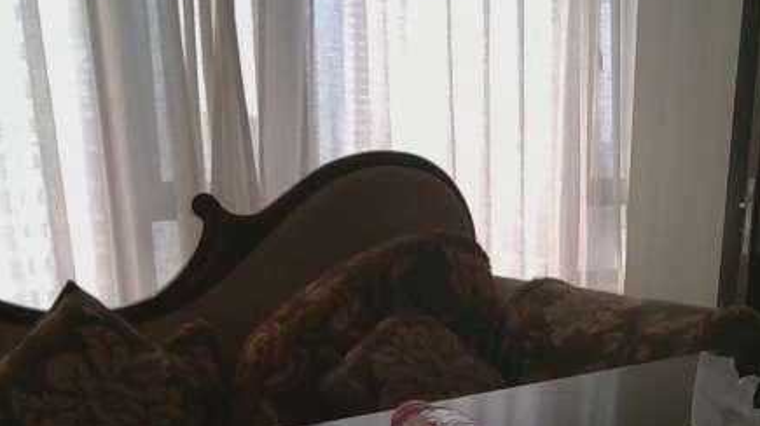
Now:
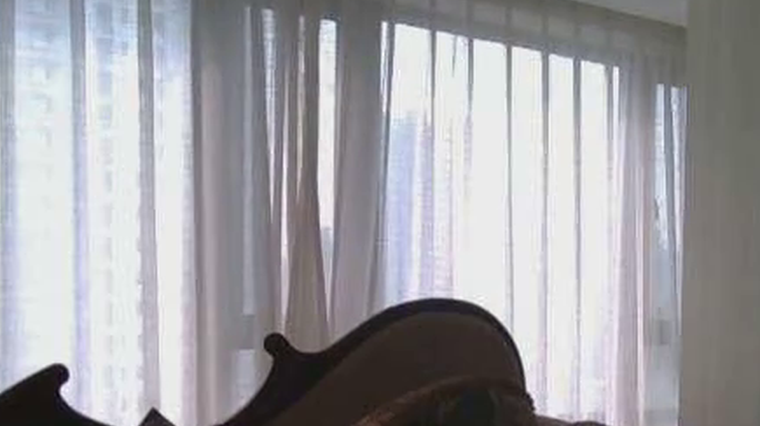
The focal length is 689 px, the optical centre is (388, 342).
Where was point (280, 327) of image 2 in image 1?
[206, 186]
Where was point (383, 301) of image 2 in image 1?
[317, 156]
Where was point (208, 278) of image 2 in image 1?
[117, 136]
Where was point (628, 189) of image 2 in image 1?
[573, 32]
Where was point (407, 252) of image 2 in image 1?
[341, 104]
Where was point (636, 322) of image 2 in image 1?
[579, 178]
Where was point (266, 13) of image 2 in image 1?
out of view
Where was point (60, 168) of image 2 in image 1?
out of view
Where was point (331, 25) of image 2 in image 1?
out of view
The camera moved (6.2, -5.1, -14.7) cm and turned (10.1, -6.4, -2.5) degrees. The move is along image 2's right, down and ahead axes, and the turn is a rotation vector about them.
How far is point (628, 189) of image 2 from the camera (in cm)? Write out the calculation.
Match in image 1: (573, 32)
Lens distortion: small
Corrected for the turn = (573, 32) rotated by (-10.1, 6.4, 2.5) degrees = (655, 170)
Shift in x = 655 - 628 = 27 px
Pixels from centre = 655 - 388 = 267 px
Depth = (focal length · move right - pixels from centre · move ahead) / shift = (689 · 6.2 - 267 · (-14.7)) / 27 = (4271.8 - (-3924.9)) / 27 = 8196.7 / 27 = 303.6 cm
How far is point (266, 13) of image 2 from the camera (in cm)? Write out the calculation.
Match in image 1: out of view, so can't triangulate
Depth ≈ 238.1 cm
